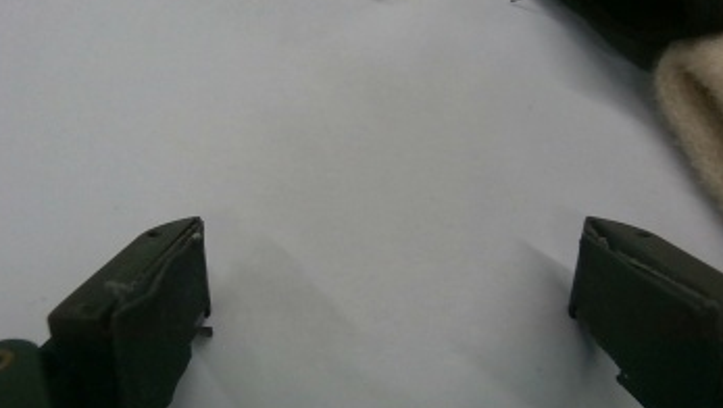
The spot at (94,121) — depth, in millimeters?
130
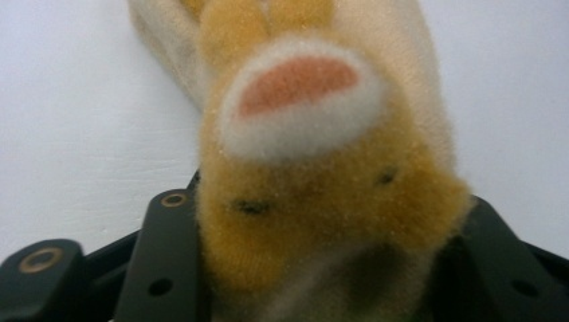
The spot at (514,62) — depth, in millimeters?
126
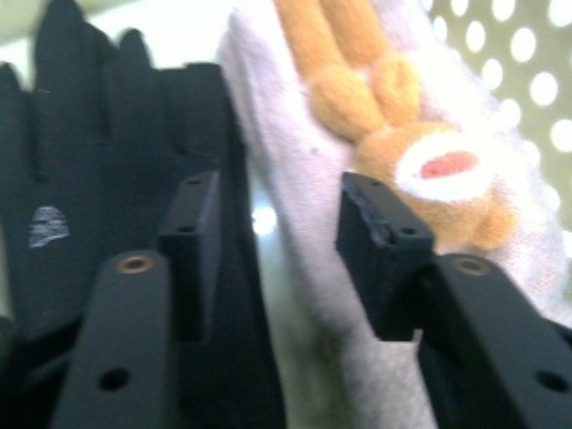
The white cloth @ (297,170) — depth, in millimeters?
129
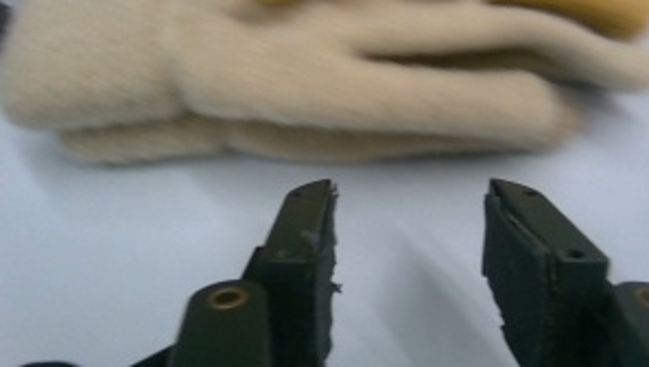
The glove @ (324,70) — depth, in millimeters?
133
